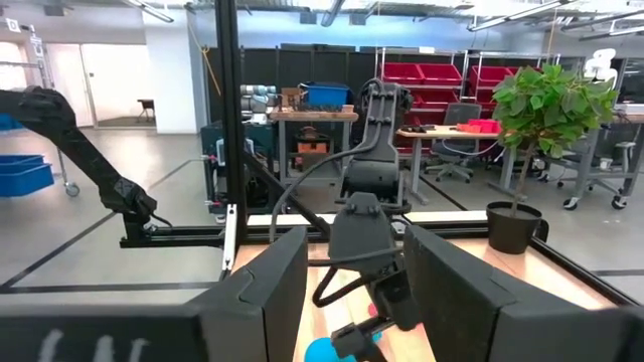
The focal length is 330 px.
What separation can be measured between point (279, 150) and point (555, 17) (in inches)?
185.94

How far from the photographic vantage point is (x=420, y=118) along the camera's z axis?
4252 mm

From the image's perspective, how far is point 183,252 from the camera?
241.8 centimetres

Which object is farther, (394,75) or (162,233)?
(394,75)

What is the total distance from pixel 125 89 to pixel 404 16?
459.3cm

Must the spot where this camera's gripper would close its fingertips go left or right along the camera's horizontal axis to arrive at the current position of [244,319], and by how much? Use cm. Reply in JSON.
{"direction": "left", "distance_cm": 2.2}

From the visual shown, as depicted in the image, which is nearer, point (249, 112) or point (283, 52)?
point (249, 112)

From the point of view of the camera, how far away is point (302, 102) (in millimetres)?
3275

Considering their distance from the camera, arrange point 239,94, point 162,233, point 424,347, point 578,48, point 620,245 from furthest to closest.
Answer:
1. point 578,48
2. point 620,245
3. point 162,233
4. point 239,94
5. point 424,347

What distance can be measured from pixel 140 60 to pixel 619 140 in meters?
6.47

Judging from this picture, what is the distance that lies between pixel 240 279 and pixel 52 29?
6.52 m

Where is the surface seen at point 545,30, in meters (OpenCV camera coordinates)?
(3.411, -2.343, 4.958)

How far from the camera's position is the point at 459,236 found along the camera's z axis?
82.9cm

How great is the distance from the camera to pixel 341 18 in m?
4.87

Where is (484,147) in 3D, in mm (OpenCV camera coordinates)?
(2008, -450, 4052)

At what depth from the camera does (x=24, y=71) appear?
11.412ft

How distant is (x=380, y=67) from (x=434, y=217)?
3966 millimetres

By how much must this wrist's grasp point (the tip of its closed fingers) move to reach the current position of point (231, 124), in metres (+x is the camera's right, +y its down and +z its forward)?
(-0.206, -0.145, 0.589)

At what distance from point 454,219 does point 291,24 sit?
472.6cm

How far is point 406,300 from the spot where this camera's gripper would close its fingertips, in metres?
0.24

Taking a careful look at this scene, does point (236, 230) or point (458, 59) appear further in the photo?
point (458, 59)

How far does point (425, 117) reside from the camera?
4.25 meters

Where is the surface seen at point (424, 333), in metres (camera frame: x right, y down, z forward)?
(0.159, 0.237, 0.514)

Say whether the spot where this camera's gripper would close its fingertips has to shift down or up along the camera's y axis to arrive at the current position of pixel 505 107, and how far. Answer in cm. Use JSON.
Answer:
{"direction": "up", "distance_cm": 17.7}

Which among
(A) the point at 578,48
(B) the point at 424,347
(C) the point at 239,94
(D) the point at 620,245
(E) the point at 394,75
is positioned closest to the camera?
(B) the point at 424,347

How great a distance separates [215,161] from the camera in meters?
2.67

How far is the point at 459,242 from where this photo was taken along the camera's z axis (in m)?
0.81
